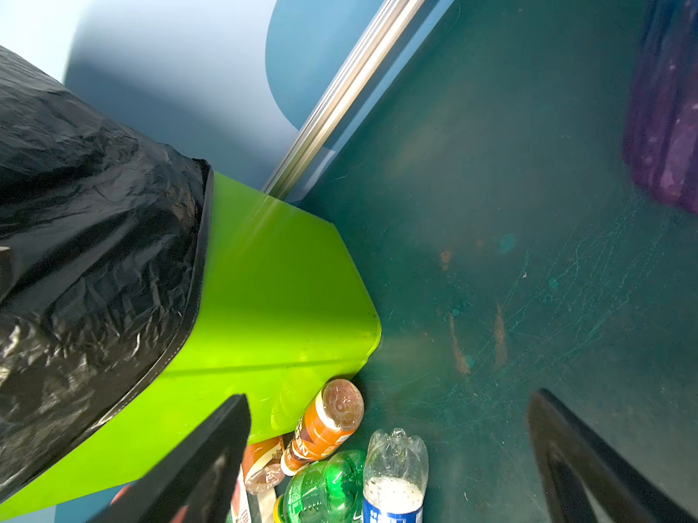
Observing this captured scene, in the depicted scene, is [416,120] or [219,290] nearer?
[219,290]

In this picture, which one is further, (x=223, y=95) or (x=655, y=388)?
(x=223, y=95)

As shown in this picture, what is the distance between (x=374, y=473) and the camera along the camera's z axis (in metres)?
0.28

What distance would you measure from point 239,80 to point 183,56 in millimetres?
66

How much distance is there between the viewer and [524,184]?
0.892 feet

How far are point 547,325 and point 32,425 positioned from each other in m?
0.36

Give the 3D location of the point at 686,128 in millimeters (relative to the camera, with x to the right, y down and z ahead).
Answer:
(164, -60, 122)

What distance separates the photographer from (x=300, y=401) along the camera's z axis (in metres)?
0.38

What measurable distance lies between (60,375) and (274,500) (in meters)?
0.39

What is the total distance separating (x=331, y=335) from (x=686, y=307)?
0.29 m

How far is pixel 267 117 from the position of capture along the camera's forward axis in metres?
0.45

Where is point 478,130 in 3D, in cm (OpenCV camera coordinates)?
(15.1, -14.4, 32.0)

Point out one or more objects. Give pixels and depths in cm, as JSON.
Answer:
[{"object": "bin", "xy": [275, 272], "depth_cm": 31.5}]

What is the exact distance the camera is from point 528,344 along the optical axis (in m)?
0.25

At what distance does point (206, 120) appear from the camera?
436 mm

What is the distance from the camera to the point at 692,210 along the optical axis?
0.543 feet

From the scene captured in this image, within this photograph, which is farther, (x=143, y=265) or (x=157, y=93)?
(x=157, y=93)

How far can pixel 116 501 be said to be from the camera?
6.9 centimetres
